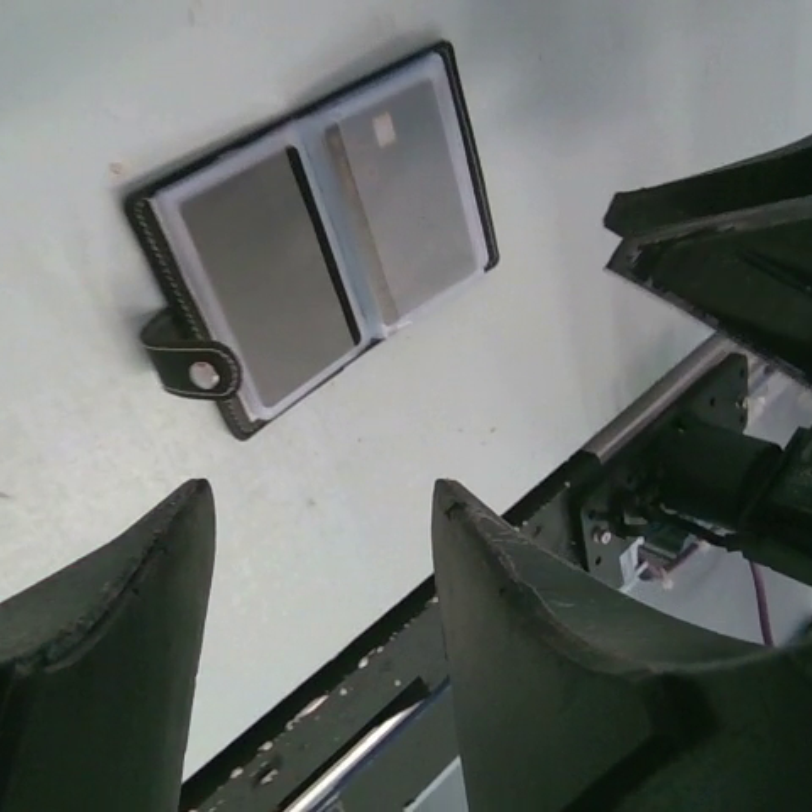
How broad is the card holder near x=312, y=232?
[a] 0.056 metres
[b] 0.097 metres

[b] 0.097 metres

